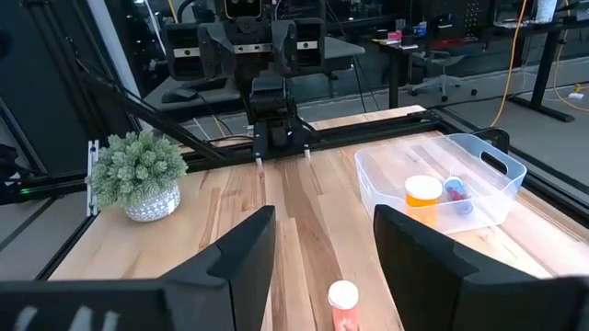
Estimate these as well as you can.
Where along the depth axis is pixel (215,85), counting from the camera (centimeters)?

106 centimetres

Need to know the nearer one: pixel (432,21) or pixel (454,179).

pixel (454,179)

Pixel (189,58) — depth (centimeters)?

32 centimetres

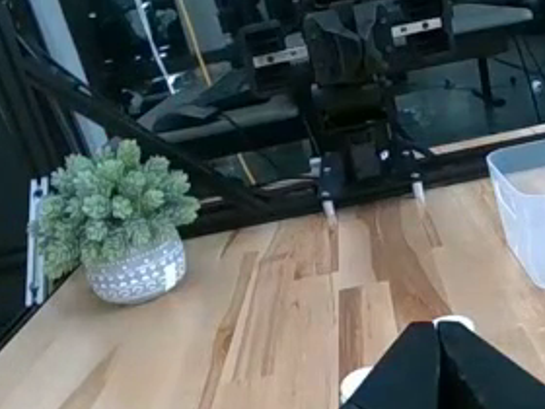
Where along the depth axis is pixel (125,84), counting from the camera (centimeters)?

394 centimetres

Need to know the nearer one: pixel (263,170) or pixel (32,263).

pixel (32,263)

Pixel (217,404) — depth (centimeters)?

43 centimetres

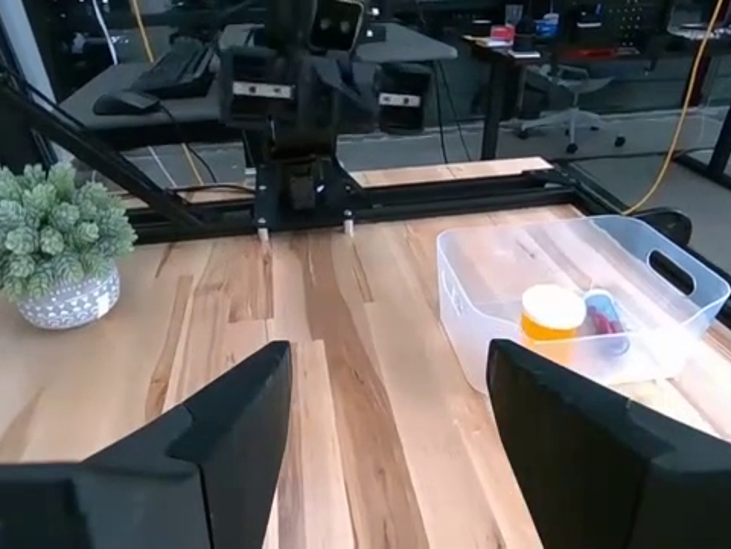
Where along the depth axis is pixel (437,485), counting from the camera (centimeters)?

32 centimetres

Need to know the nearer one: pixel (550,37) or pixel (419,308).

pixel (419,308)

Pixel (523,415) — depth (centimeters)?

9 centimetres

